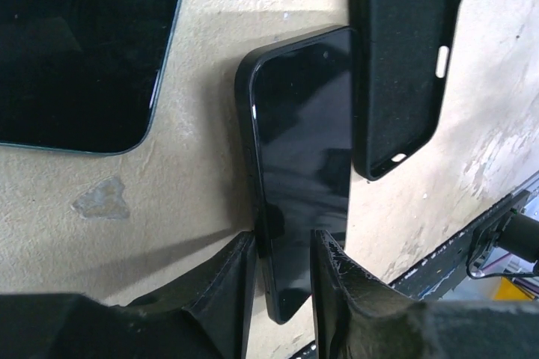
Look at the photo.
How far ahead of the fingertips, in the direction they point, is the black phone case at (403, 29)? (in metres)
0.090 metres or so.
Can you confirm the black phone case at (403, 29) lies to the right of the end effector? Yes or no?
Yes
